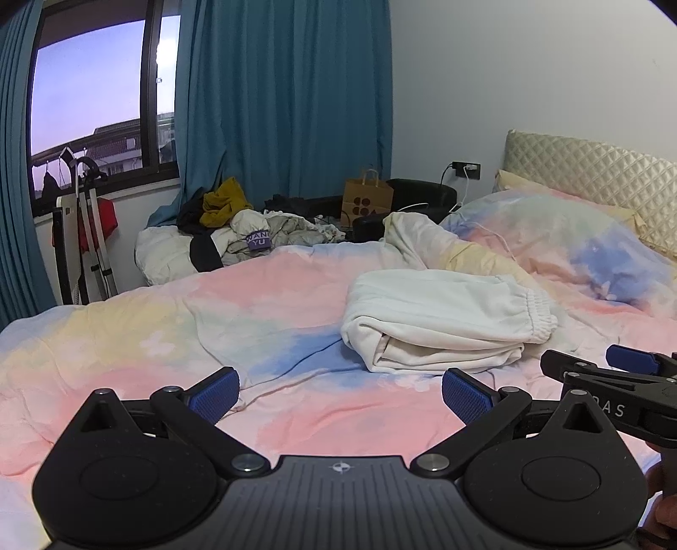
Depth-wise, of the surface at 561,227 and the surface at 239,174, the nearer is the surface at 561,227.
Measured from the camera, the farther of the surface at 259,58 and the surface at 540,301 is the surface at 259,58.
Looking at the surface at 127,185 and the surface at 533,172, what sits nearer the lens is the surface at 533,172.
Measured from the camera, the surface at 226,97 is 4.8 ft away.
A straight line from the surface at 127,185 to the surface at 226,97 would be 2.6 ft long.
